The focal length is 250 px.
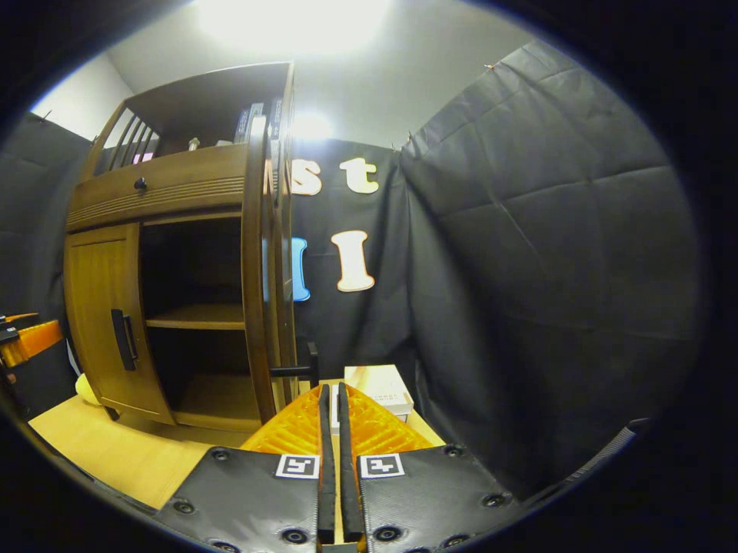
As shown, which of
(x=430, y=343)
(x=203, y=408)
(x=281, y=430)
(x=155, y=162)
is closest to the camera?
(x=281, y=430)

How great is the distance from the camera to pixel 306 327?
1.13m

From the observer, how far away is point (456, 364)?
877 millimetres

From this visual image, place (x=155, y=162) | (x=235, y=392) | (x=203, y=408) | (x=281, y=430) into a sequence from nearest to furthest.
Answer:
(x=281, y=430), (x=155, y=162), (x=203, y=408), (x=235, y=392)

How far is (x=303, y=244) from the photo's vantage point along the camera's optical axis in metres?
1.12

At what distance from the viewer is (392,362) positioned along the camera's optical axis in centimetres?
120.8

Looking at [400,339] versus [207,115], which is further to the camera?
[400,339]

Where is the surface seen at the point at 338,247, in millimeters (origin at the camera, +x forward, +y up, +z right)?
(1198, 161, -147)

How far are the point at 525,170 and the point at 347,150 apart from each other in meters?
1.10

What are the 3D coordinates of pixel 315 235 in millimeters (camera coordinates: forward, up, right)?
(1169, 229, -257)

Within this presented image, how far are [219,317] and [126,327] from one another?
203mm

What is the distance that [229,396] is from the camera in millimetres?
521

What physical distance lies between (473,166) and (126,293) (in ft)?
3.49

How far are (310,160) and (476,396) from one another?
149.5 centimetres

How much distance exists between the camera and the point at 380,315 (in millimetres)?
1231

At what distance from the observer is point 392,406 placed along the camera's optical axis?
20.90 inches

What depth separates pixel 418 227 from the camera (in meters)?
1.15

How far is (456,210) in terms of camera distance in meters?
0.87

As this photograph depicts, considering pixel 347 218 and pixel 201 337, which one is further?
pixel 347 218

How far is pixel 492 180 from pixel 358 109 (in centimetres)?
114.6

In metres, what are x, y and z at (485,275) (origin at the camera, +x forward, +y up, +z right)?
(0.749, 0.006, 0.384)

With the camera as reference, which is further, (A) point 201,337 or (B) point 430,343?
(B) point 430,343

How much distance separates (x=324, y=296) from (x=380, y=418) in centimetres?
109.1
